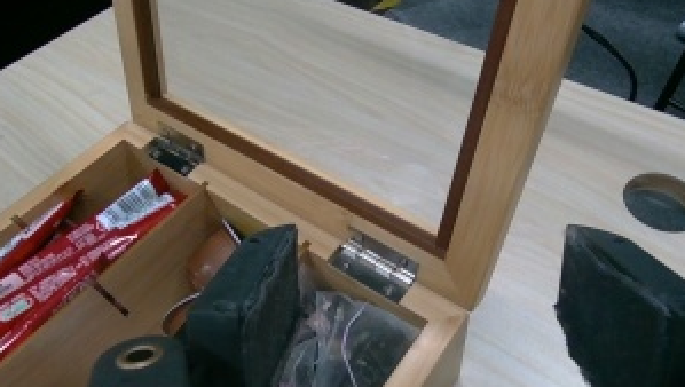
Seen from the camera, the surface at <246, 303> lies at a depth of 61 millimeters.
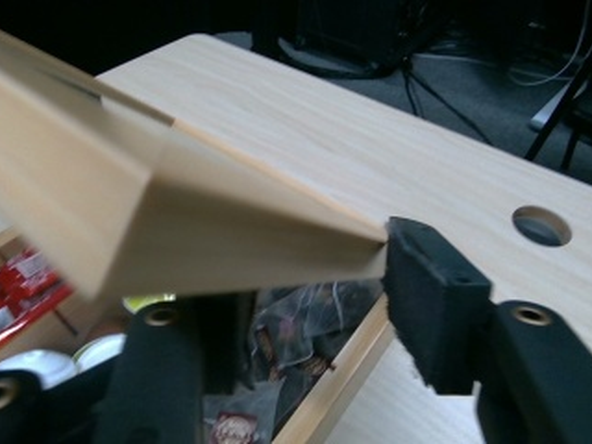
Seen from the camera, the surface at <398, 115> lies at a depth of 481 millimeters.
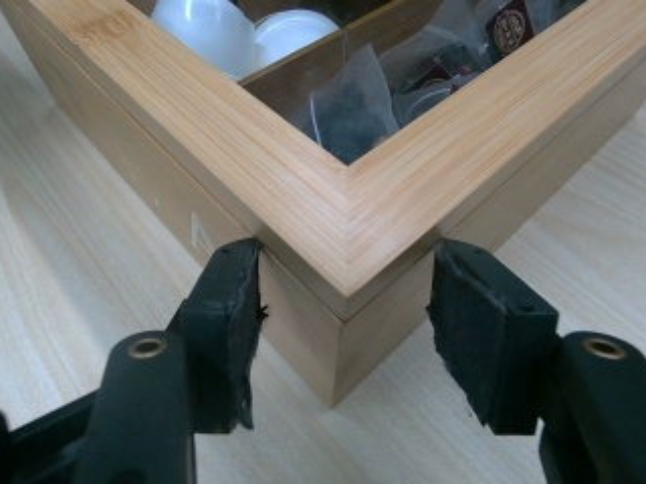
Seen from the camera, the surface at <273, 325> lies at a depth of 135 millimeters.
